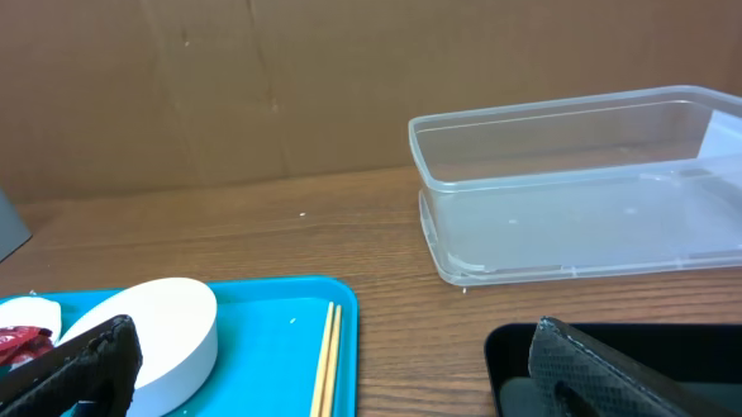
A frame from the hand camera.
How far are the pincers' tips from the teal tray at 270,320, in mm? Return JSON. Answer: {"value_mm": 287}
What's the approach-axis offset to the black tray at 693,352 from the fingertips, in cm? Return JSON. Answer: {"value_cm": 11.4}
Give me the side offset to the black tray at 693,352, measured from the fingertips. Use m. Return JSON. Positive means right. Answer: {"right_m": 0.218}
